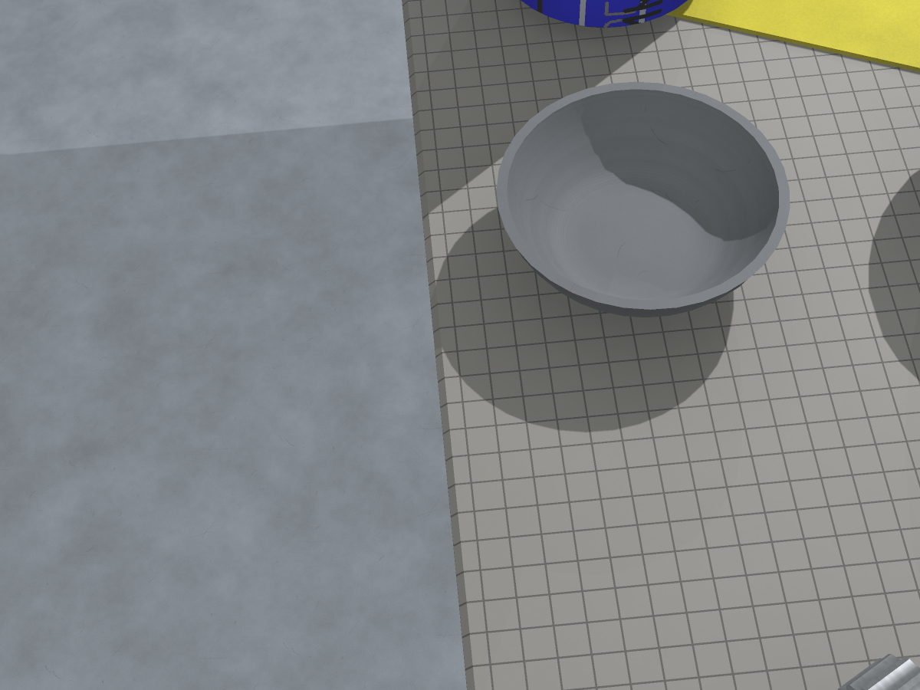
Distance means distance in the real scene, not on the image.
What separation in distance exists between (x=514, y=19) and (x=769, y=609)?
0.221 metres

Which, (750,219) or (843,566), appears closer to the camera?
(843,566)

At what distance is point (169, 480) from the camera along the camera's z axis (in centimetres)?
129.3

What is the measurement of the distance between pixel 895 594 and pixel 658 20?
0.694 ft

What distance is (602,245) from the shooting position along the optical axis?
0.405 meters

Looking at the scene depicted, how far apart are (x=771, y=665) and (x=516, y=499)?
78mm

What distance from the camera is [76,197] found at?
148.6 cm

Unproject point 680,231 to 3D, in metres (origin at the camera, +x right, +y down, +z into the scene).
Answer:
(0.066, -0.034, 0.407)

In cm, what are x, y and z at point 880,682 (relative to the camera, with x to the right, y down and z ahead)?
(9.3, 7.5, 30.2)

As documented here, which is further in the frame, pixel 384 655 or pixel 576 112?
pixel 384 655

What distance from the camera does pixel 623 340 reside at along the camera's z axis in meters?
0.392

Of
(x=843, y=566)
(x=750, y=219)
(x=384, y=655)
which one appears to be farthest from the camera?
(x=384, y=655)

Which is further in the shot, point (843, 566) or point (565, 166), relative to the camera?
point (565, 166)

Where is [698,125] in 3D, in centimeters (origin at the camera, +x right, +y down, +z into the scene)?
(7.1, -6.6, 40.8)

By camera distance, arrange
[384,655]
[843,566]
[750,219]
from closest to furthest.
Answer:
[843,566]
[750,219]
[384,655]

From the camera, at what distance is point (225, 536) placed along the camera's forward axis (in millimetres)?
1260

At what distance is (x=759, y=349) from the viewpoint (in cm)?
38.9

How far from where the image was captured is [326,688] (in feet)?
3.867

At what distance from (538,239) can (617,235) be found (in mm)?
25

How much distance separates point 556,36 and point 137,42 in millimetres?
1250

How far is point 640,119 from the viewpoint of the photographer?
1.355 feet

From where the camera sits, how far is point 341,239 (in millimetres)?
1442

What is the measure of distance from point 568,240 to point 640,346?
0.133 ft
